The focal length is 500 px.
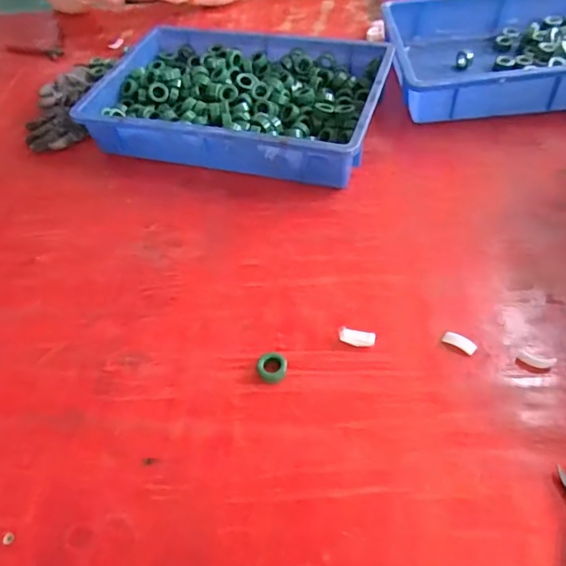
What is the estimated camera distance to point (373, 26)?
0.965 metres

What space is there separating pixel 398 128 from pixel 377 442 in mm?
531

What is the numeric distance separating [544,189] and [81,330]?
2.060ft

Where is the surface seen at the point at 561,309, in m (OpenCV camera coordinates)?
(0.304, 0.029, 0.550)

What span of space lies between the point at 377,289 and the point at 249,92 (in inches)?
15.16

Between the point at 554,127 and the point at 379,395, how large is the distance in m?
0.550

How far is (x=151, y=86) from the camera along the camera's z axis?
79.8cm

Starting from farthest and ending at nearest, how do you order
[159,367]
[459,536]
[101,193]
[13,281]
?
[101,193] → [13,281] → [159,367] → [459,536]

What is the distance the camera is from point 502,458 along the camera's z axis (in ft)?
1.496

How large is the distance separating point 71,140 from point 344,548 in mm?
724

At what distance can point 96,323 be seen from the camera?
1.959 feet

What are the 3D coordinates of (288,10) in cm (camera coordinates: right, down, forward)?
(1.3, -59.2, 109.5)

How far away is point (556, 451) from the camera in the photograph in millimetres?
455

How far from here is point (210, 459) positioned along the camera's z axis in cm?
48.0

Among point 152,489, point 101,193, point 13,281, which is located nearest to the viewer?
point 152,489

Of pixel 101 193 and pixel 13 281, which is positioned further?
pixel 101 193

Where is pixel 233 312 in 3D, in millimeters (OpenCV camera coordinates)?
(-58, 35, 595)

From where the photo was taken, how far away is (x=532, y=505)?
43.0 cm

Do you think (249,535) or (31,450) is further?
(31,450)

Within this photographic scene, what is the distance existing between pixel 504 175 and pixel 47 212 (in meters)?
0.671

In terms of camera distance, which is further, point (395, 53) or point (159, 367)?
point (395, 53)

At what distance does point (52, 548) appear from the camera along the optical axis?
1.452 ft

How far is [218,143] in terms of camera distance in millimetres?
708
